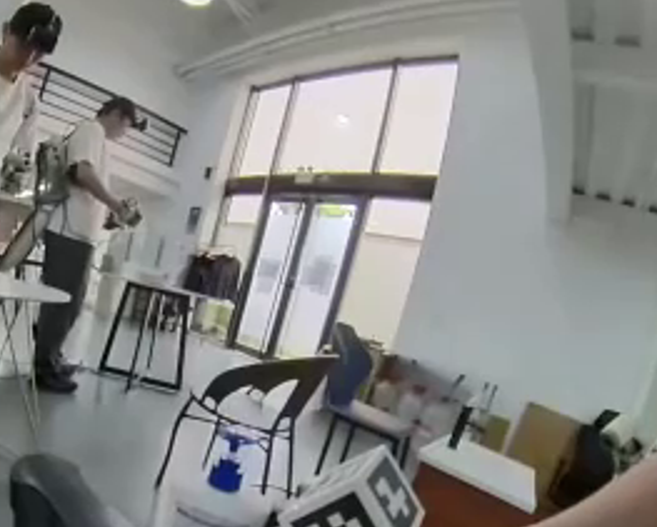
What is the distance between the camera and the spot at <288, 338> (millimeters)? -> Approximately 5014 mm
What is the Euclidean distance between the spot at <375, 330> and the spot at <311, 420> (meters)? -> Approximately 1.993 m
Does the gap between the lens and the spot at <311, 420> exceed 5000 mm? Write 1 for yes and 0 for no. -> 0
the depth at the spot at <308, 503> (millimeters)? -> Approximately 213 mm
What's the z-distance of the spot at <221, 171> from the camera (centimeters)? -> Approximately 607.8 cm
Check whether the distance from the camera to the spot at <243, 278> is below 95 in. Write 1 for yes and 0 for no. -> 0
